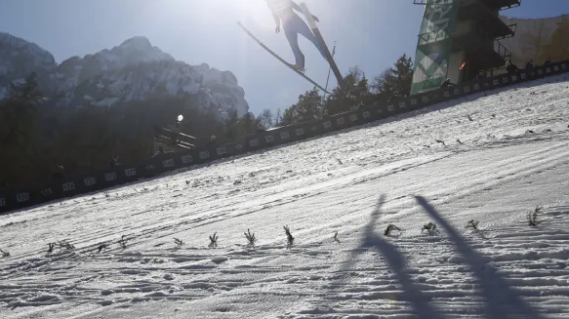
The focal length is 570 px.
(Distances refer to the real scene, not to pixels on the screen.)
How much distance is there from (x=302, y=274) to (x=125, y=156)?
2841 inches

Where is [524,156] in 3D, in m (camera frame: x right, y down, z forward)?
(3.68, -0.04, 8.75)

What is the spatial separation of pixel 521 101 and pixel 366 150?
333 inches

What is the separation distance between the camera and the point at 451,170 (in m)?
8.76

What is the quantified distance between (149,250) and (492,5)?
2292 inches

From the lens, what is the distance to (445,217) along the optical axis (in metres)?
5.42

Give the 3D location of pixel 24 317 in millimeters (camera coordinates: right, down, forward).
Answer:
(-1957, 1194, 4290)

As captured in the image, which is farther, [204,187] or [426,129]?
[426,129]

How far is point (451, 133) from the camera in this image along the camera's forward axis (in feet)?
50.7

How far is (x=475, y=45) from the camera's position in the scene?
5390cm

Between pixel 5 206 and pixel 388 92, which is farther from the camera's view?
pixel 388 92

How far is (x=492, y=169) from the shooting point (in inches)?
317

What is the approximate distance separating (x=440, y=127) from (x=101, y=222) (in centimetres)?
1159

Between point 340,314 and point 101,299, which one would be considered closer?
point 340,314

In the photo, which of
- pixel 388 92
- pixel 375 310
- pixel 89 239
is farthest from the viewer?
pixel 388 92

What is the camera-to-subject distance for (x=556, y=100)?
729 inches

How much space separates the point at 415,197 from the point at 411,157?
5.14 m

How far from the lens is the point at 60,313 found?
4.22 m

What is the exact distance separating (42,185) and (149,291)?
18.4 m

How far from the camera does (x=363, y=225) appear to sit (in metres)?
5.66

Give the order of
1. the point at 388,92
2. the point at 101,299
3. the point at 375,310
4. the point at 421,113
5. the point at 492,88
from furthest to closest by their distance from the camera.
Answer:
the point at 388,92 → the point at 492,88 → the point at 421,113 → the point at 101,299 → the point at 375,310

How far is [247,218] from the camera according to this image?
7634 mm

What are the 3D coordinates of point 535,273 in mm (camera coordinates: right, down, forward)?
(1507, 687, 3415)
